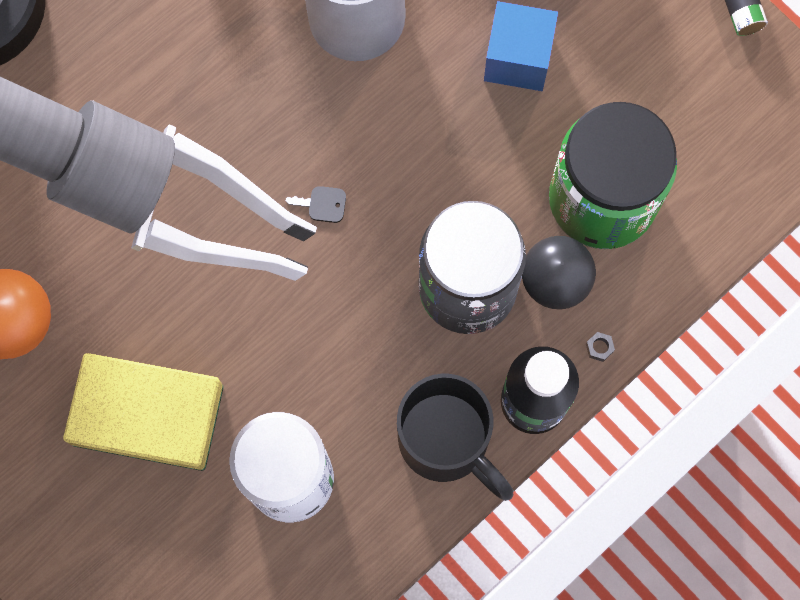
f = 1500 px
Prompt: What's the depth to the bottle near column 539, row 389?
Response: 1.040 m.

Prompt: I'd like the distance from the camera to the ball near column 559, row 272.
Response: 1.125 m.

Prompt: how far away is the can near column 282, row 467 from the camera in this shot
Response: 1.027 m.

Prompt: Estimate how far from the lens point column 487, row 70 is.
Response: 1.197 m.

Prompt: What is the range offset of point column 739, row 128 behind point column 273, row 430?
Response: 0.176 m.

Prompt: Does the mug near column 449, row 432 fall at a range of less than 3 m from the camera?
Response: Yes.

Prompt: What depth does the camera see point column 35, row 300 at?
Response: 1.129 m.

Prompt: Estimate the distance from the camera to point column 578, row 278.
Response: 1.129 m.

